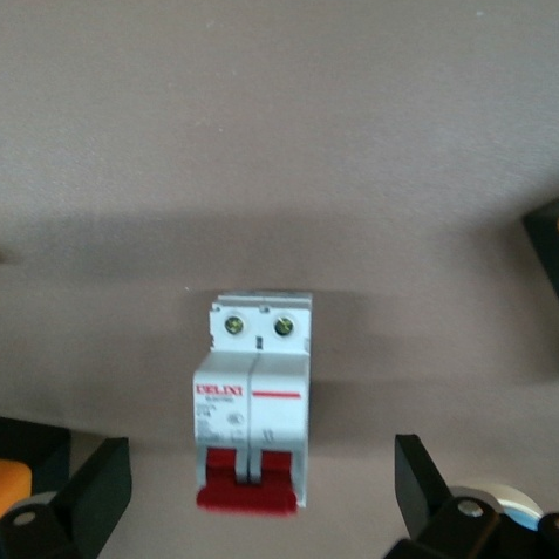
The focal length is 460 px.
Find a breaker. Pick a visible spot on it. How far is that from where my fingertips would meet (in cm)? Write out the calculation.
Where the fingertips would meet: pixel (262, 444), depth ≈ 16.4 cm
Breaker: pixel (251, 383), depth ≈ 14.3 cm
Ahead = object depth − fingertip depth = 14.3 − 16.4 = -2.1 cm
Right of the fingertips ≈ -0.2 cm
Down from the fingertips ≈ -2.7 cm
Total distance = √(ahead² + right² + down²) = √((-2.1)² + (-0.2)² + (-2.7)²) = 3.4 cm
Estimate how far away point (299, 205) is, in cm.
19.4
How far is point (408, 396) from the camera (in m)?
0.20
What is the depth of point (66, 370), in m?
0.21
